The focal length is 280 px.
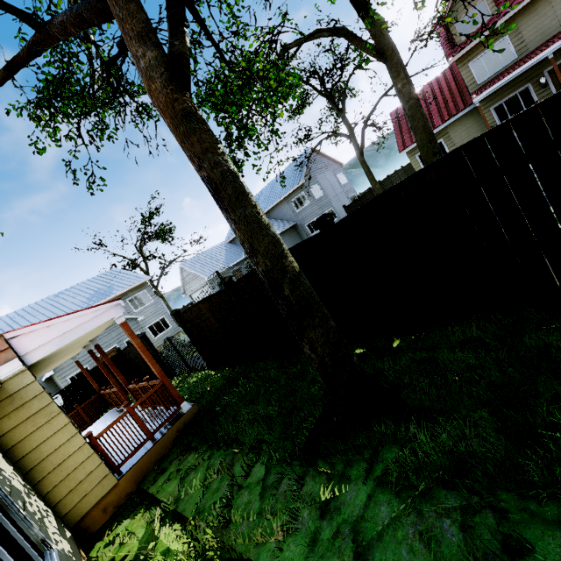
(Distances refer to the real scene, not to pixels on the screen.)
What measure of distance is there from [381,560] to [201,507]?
9.15ft

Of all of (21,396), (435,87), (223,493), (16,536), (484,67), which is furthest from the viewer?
(435,87)

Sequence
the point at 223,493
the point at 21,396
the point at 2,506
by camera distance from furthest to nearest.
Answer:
the point at 21,396 → the point at 223,493 → the point at 2,506

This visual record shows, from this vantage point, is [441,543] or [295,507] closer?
[441,543]

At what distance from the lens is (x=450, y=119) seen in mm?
19359

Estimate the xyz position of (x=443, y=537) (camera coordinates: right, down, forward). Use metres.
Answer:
(1.26, 1.98, 2.16)

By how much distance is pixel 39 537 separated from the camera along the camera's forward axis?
2.94 meters

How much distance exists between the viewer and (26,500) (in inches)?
143

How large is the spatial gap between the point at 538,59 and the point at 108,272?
36123mm

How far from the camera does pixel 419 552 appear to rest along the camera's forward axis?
2.03m

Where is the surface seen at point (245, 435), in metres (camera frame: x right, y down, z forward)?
(-0.60, 2.68, 4.87)

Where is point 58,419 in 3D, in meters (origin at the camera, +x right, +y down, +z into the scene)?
(-4.13, 2.58, 5.21)

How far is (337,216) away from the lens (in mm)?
31047

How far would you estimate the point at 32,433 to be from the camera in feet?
16.2

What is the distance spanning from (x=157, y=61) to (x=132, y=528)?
6820 millimetres

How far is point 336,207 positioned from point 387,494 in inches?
1221

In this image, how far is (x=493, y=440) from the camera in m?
2.54

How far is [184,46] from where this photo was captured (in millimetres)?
3660

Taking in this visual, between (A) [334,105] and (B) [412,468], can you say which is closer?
(B) [412,468]

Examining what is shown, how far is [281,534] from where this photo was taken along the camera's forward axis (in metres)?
2.94

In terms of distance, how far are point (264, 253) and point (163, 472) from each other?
16.4 ft

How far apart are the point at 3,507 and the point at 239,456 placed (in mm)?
2816
